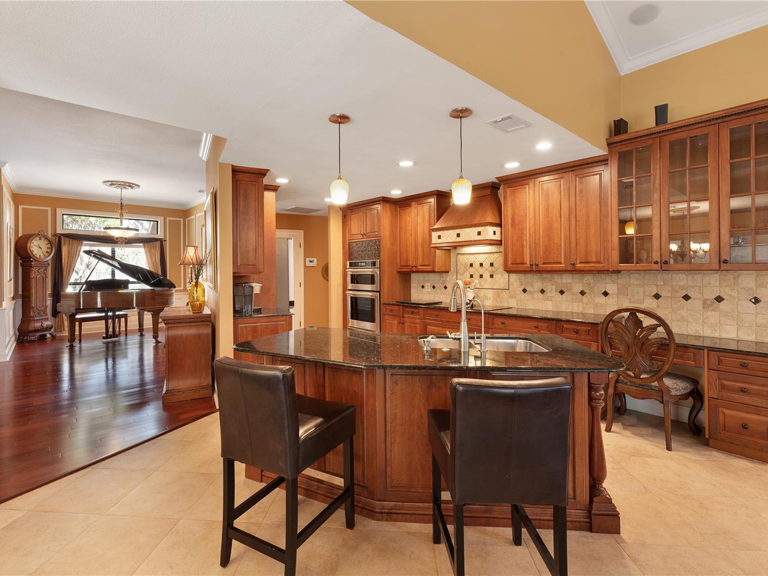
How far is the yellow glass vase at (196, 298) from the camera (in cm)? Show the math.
Endpoints: (196, 280), (197, 313)
Physical span: about 35.4 cm
Apparent span = sqrt((197 - 196)^2 + (313 - 280)^2) = 33 px
Focal length: about 390 px
Distance from the camera = focal length * physical span / apparent span = 390 * 35.4 / 33 = 418.4 cm
